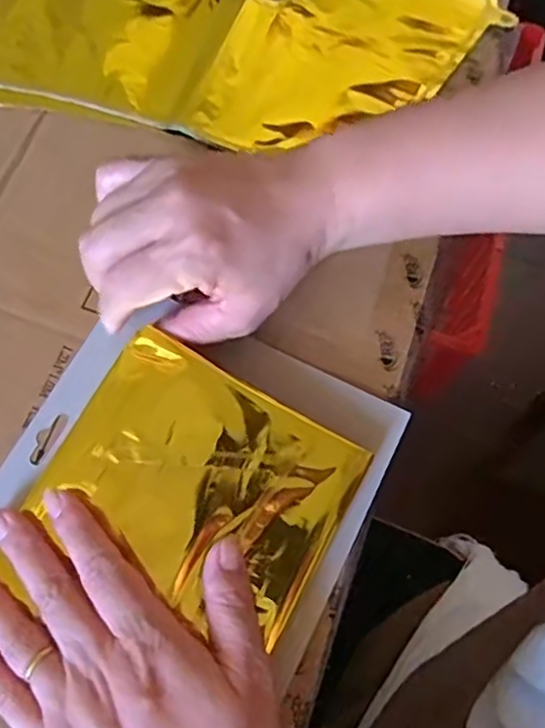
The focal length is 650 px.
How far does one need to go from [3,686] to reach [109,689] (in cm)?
4.8

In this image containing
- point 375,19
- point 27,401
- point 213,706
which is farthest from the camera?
point 375,19

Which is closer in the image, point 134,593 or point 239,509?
point 134,593

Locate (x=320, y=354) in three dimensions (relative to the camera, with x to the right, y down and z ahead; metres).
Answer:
(0.024, -0.004, 0.339)

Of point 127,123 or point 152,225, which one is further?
point 127,123

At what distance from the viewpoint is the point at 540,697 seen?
1.043 feet

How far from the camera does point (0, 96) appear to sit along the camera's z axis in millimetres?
392

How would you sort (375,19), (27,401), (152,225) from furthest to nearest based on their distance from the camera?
(375,19) → (27,401) → (152,225)

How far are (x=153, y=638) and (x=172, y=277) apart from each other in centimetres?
14.8

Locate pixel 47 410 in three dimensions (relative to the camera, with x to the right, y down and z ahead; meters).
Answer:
(-0.113, 0.023, 0.314)

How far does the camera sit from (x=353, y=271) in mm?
367

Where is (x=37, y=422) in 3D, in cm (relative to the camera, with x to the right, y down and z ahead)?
(-11.7, 2.9, 31.1)

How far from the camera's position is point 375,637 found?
0.438 m

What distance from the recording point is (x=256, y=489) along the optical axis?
301 mm

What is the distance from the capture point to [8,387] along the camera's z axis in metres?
0.317

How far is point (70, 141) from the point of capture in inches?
14.95

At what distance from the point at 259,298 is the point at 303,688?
0.570 ft

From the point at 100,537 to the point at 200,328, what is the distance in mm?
107

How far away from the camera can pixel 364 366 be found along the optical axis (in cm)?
34.2

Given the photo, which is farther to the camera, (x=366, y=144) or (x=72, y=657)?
(x=366, y=144)

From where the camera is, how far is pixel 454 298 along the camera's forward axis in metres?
0.649

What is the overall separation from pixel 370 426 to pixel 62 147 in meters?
0.239

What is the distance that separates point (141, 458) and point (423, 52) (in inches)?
12.74
